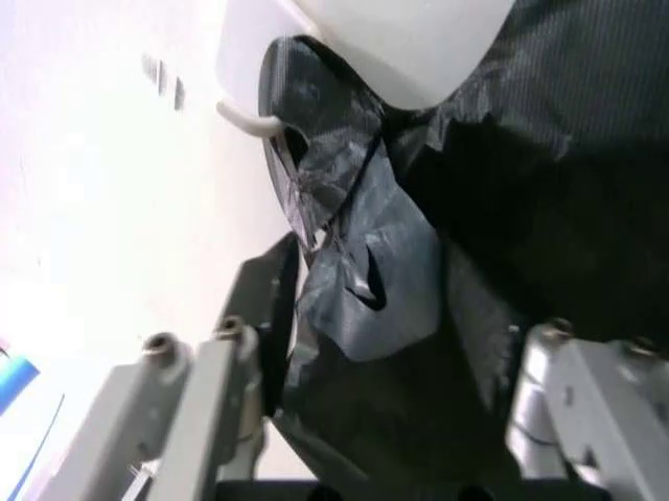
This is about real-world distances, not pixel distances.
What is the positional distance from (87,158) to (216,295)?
13.6 cm

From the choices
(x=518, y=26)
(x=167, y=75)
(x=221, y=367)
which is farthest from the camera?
(x=167, y=75)

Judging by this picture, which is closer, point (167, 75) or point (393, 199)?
point (393, 199)

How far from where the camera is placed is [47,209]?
35.4 centimetres

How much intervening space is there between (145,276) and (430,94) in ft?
0.970

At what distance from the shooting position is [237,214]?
23.1 cm

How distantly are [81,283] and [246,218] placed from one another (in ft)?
0.998

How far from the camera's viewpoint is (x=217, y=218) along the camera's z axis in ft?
0.794

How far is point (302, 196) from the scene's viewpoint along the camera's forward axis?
0.439ft

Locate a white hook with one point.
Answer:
[250,119]

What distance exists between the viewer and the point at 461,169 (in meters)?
0.129

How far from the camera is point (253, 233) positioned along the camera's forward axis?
23.3 centimetres

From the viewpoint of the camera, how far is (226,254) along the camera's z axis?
257mm

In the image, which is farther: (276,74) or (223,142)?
(223,142)

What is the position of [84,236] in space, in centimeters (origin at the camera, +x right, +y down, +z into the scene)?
(-25.3, -1.3, 34.7)

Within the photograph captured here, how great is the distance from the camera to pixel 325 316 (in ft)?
0.460

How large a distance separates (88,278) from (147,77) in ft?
0.873

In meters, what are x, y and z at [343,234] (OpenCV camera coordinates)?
(0.005, -0.006, 0.131)
